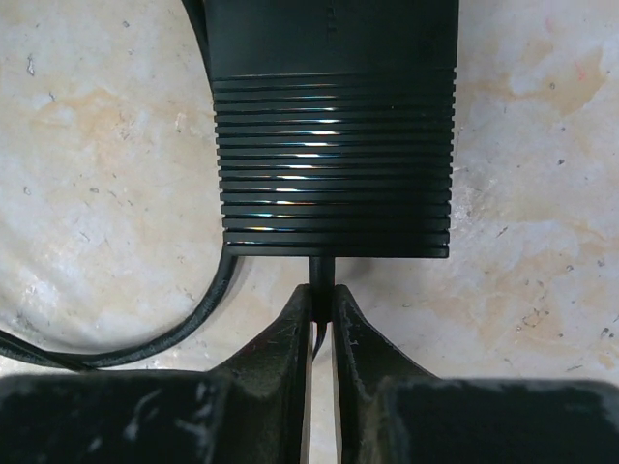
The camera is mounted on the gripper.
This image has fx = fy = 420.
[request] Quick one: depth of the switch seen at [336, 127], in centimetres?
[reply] 11.2 cm
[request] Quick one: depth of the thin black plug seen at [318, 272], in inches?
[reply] 5.1 in
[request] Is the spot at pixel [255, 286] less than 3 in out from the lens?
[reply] no
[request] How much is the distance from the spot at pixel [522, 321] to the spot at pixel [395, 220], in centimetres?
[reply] 7.4 cm
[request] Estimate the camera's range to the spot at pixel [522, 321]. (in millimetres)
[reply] 148 mm
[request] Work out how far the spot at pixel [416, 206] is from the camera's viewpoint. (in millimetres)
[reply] 113 mm
